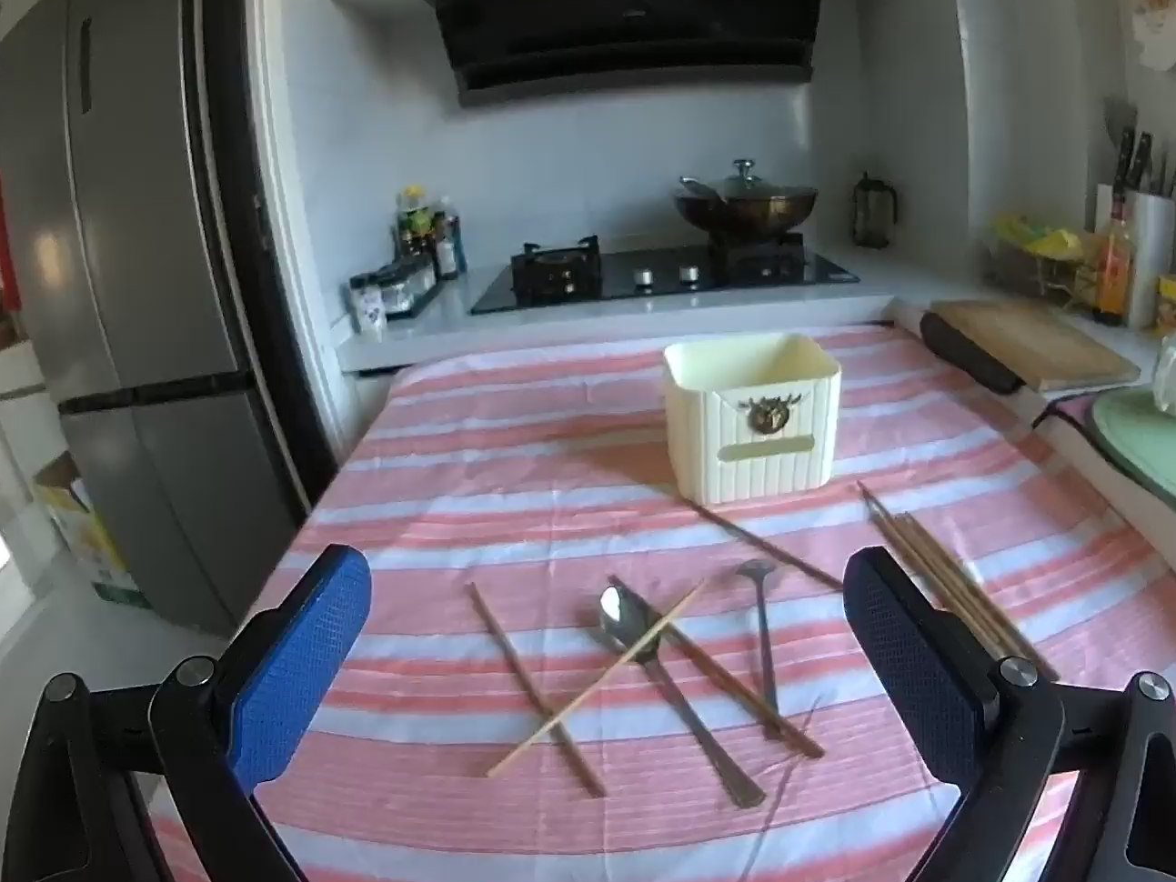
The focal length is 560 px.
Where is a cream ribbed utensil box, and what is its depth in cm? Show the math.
Pixel: (748, 402)
Edge pixels: (668, 426), (838, 407)
Apparent span = sqrt((838 - 668)^2 + (426 - 407)^2) = 171 px
Real span ≈ 16.5 cm
Distance from the camera = focal length * real span / apparent span = 560 * 16.5 / 171 = 54.0 cm
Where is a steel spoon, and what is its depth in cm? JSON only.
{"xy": [754, 570], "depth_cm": 44.7}
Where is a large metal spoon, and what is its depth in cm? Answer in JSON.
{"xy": [628, 620], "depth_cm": 39.9}
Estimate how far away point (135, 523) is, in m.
1.11
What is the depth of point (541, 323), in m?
0.94
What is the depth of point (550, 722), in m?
0.33
